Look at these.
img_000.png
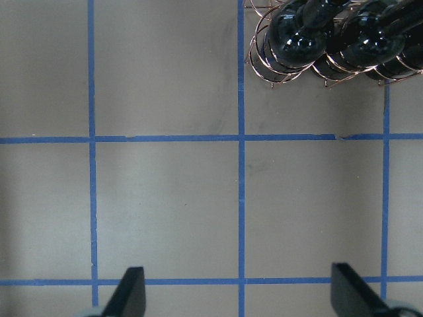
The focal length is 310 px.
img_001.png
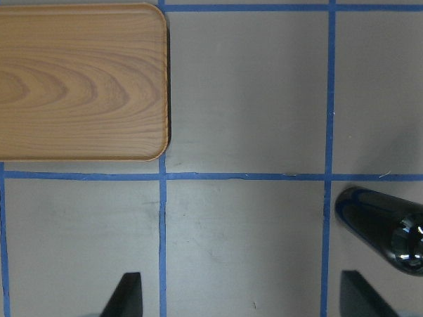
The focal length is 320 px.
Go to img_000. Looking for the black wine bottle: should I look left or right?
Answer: right
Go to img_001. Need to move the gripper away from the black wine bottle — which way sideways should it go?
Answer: left
